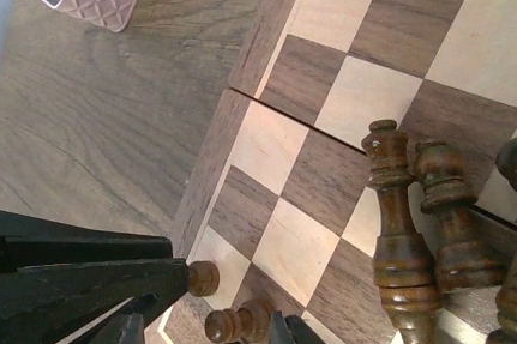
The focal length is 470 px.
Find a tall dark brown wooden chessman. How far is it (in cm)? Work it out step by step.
Pixel: (404, 264)
Edge pixels: (380, 289), (433, 277)
Apparent span = sqrt((433 - 380)^2 + (289 - 277)^2) = 54 px
Physical span ≈ 1.4 cm
Depth = focal length * physical span / apparent span = 470 * 1.4 / 54 = 12.2 cm
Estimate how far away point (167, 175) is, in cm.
27.8
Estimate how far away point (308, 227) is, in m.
0.171
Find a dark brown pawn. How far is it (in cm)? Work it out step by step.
Pixel: (466, 263)
Edge pixels: (441, 142), (473, 287)
Apparent span = sqrt((473 - 441)^2 + (287 - 142)^2) = 148 px
Physical span ≈ 4.0 cm
Depth = focal length * physical span / apparent span = 470 * 4.0 / 148 = 12.7 cm
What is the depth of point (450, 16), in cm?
14.2
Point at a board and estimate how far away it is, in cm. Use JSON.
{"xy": [457, 44], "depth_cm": 13.9}
